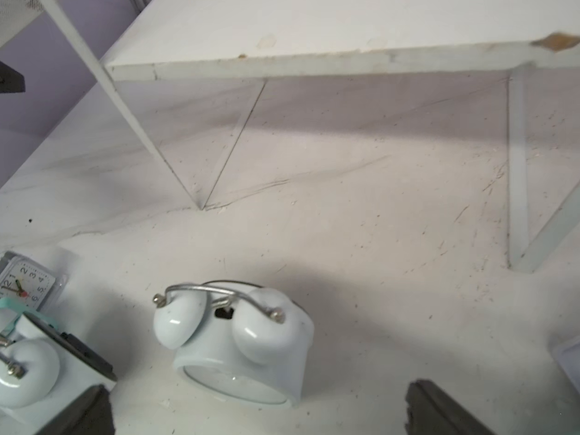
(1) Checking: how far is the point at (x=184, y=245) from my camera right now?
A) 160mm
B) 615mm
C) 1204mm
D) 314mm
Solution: D)
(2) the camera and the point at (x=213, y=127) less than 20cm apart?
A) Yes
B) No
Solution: B)
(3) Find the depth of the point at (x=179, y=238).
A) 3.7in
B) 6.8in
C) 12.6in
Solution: C)
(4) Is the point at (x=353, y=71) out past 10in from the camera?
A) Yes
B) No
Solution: B)
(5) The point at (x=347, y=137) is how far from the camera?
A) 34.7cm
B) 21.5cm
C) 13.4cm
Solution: A)
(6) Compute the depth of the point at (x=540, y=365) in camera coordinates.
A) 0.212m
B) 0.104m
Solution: A)
